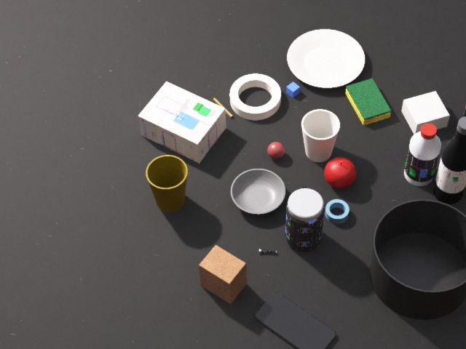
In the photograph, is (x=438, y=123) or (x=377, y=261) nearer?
(x=377, y=261)

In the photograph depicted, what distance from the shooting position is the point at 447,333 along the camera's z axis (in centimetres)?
191.6

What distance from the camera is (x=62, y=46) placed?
7.712 ft

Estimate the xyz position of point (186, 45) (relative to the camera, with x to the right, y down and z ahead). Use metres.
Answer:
(-0.106, -0.295, 2.343)

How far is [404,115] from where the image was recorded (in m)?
2.209

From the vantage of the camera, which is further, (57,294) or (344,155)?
(344,155)

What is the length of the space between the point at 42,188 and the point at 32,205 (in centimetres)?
4.4

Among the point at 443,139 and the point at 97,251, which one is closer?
the point at 97,251

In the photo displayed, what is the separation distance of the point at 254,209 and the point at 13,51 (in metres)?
0.700

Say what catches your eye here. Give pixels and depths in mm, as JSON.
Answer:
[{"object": "jar", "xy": [304, 219], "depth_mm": 1925}, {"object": "cup", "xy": [167, 177], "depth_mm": 2084}]

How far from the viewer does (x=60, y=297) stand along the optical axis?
1978 millimetres

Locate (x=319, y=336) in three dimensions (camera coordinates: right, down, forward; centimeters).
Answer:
(16.1, 30.2, 191.0)

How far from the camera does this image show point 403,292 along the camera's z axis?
1.869 m

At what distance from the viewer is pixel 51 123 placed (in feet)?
7.293

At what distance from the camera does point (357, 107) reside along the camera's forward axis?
2.201m

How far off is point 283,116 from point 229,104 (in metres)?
0.122

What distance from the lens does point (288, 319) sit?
193.1 cm

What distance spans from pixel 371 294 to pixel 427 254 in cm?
14.2
